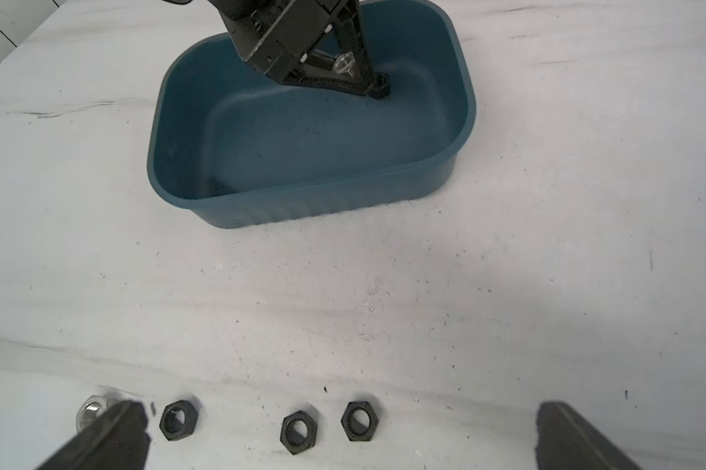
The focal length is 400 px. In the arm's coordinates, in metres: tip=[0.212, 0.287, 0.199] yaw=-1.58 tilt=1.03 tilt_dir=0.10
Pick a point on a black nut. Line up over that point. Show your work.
Black nut: pixel (298, 442)
Spot straight below the gripper: (394, 448)
Error right in the picture ≈ -0.061 m
Error up in the picture ≈ 0.003 m
Picture right, in the arm's axes = (cos(yaw), sin(yaw)) = (cos(-1.58), sin(-1.58)) = (-0.009, -1.000)
Picture up, in the arm's axes = (-sin(yaw), cos(yaw)) = (1.000, -0.009)
Move = error right × picture right + error up × picture up = -0.061 × (-0.009, -1.000) + 0.003 × (1.000, -0.009) = (0.004, 0.061) m
Goal = tip + move = (0.212, 0.287) + (0.004, 0.061) = (0.216, 0.348) m
Distance to move = √(0.004² + 0.061²) = 0.061 m
Lined up before moving (within 0.02 m)? 0.061 ≥ 0.02, so no
